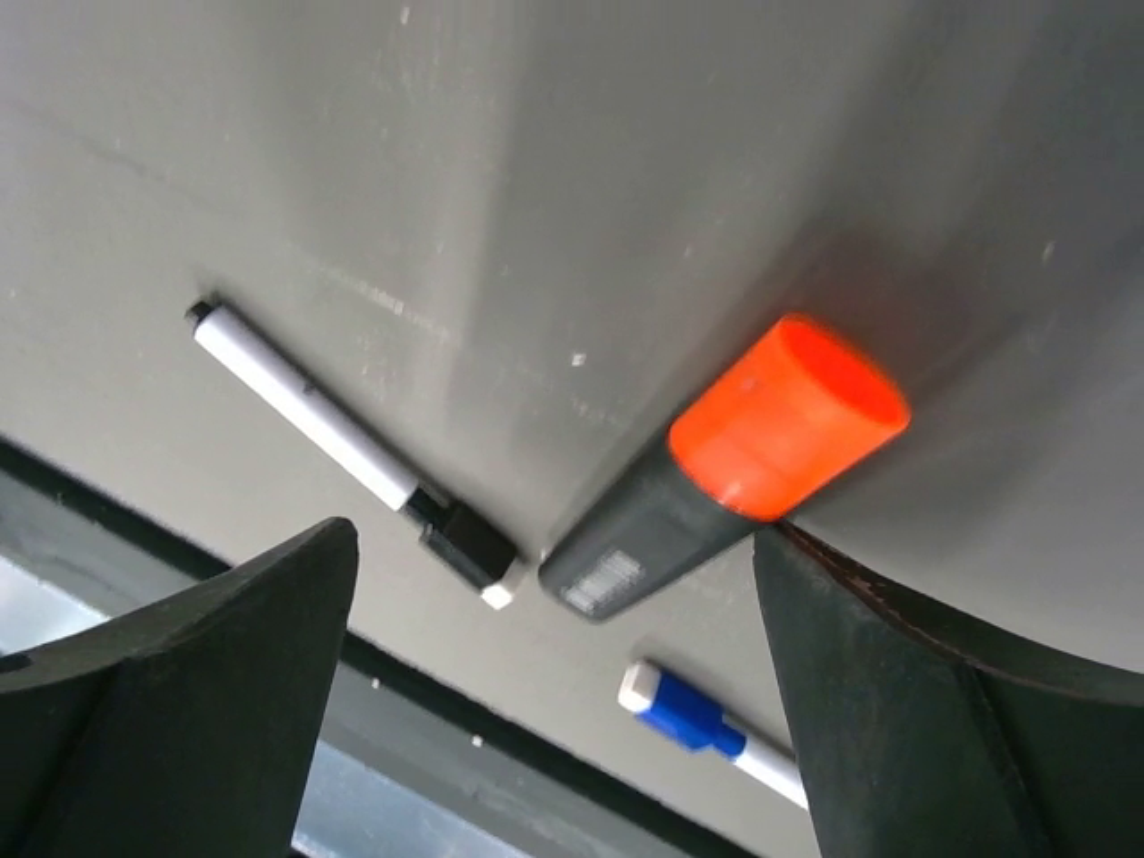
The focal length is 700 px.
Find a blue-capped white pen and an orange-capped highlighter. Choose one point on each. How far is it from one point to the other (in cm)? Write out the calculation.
Blue-capped white pen: pixel (672, 706), depth: about 20.5 cm
Orange-capped highlighter: pixel (805, 406), depth: about 11.0 cm
Gap across the image: about 8.4 cm
Depth gap = 20.5 - 11.0 = 9.5 cm
Distance = sqrt(gap across the image^2 + depth gap^2) = sqrt(8.4^2 + 9.5^2) = 12.7 cm
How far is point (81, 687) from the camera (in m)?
0.064
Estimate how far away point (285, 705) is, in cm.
10.9
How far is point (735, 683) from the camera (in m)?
0.200
